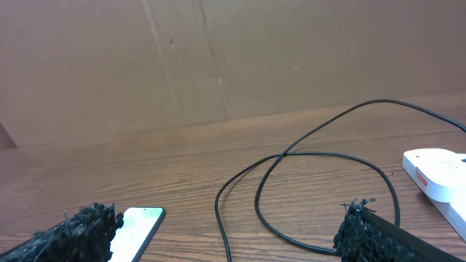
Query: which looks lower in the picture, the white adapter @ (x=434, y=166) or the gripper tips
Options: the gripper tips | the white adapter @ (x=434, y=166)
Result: the gripper tips
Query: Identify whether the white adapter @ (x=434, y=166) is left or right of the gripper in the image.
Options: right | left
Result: right
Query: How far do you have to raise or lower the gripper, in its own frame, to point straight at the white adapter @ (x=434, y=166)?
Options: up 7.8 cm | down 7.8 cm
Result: down 7.8 cm
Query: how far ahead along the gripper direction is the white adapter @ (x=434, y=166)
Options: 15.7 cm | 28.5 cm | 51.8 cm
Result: 15.7 cm
